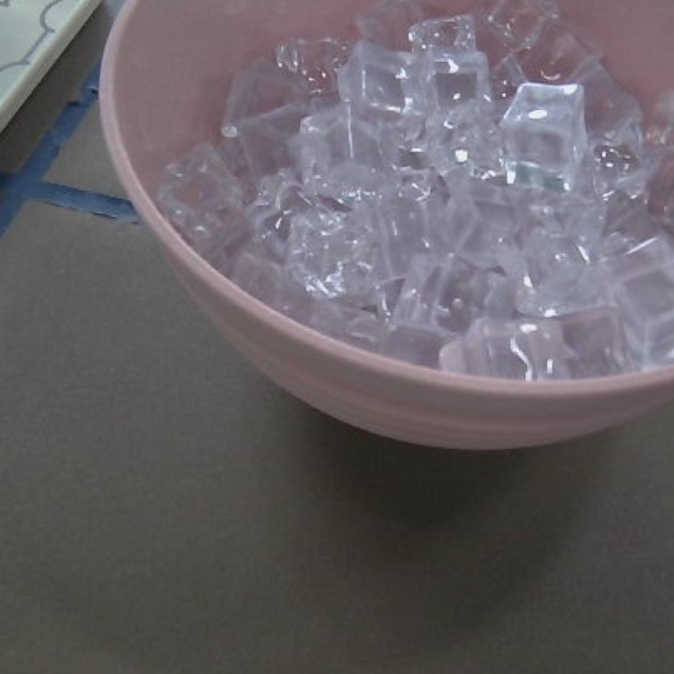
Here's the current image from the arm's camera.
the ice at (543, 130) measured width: 1.0 in
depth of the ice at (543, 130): 9.1 in
